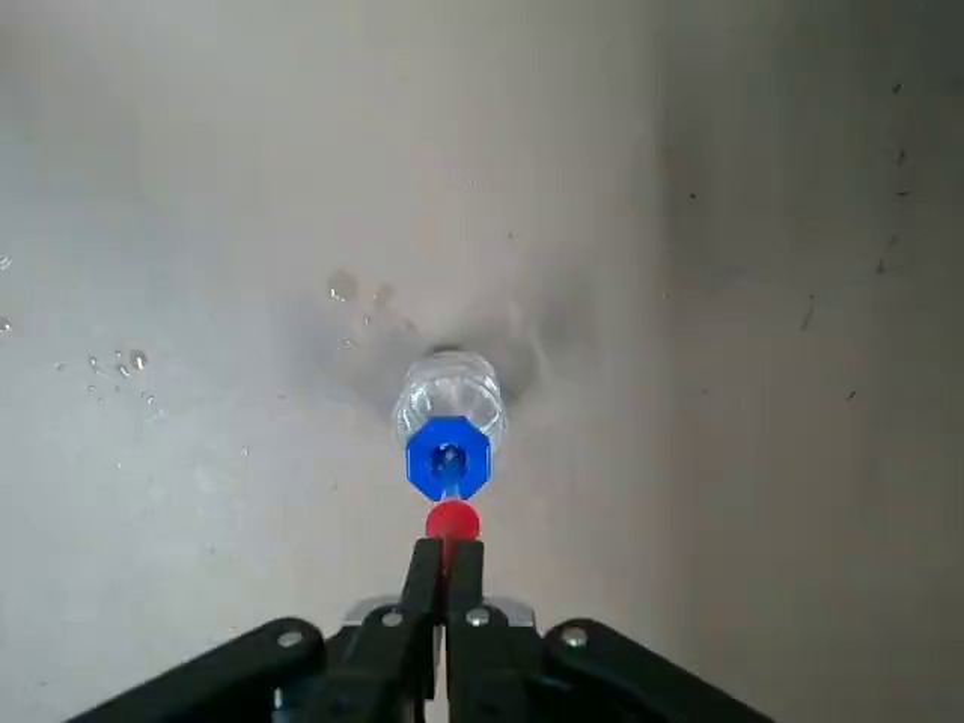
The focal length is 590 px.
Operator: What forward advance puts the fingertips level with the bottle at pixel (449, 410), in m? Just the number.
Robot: 0.11
